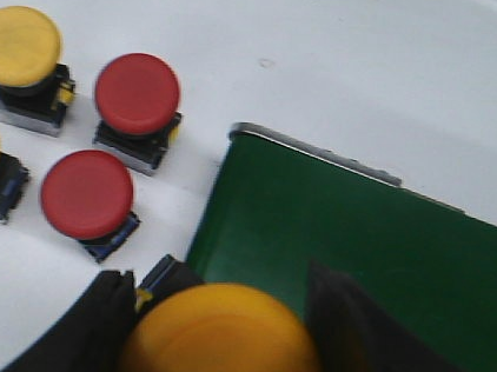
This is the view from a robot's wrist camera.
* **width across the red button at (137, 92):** 3.6 cm
